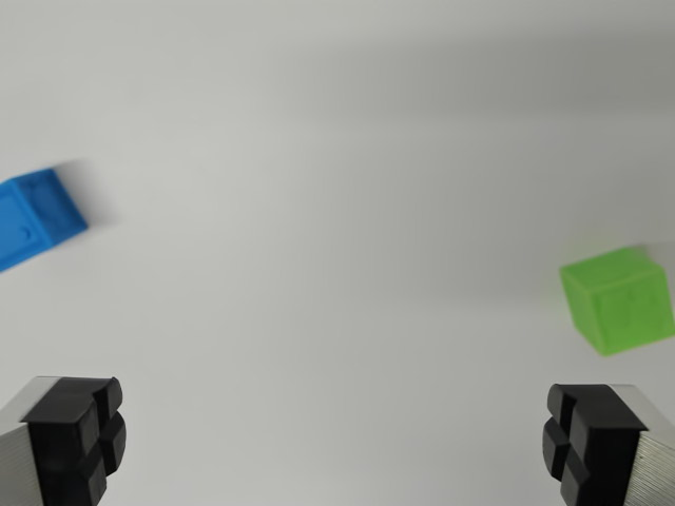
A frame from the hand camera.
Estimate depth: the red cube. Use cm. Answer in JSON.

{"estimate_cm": null}

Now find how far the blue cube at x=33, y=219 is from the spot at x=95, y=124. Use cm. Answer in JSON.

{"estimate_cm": 8.5}

